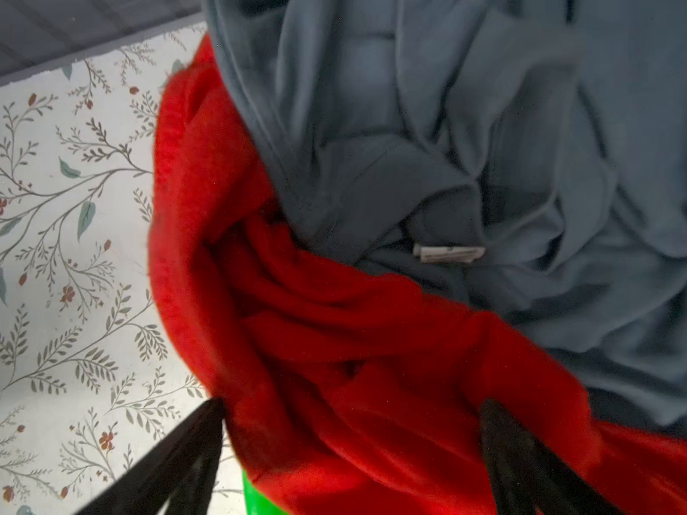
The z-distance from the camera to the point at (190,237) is 8 cm.
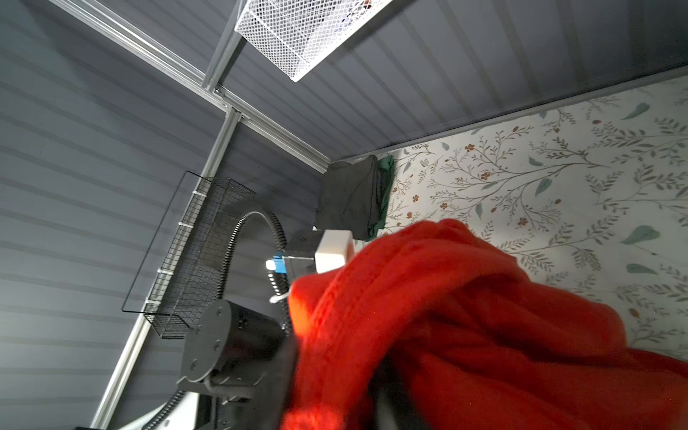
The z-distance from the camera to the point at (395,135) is 68 cm.
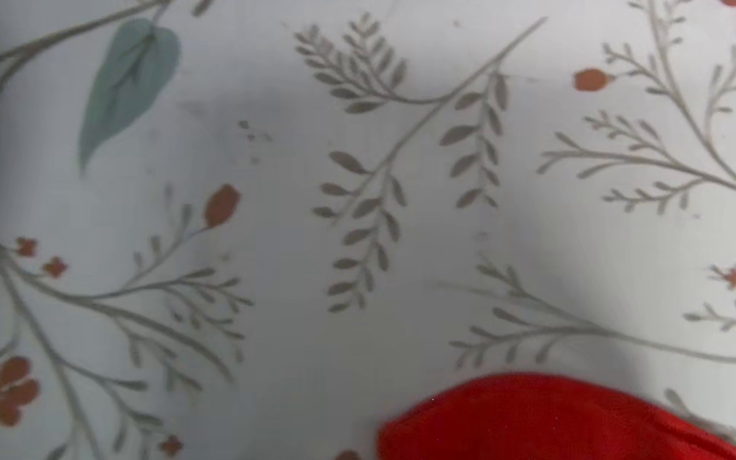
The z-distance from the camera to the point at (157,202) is 12 cm.
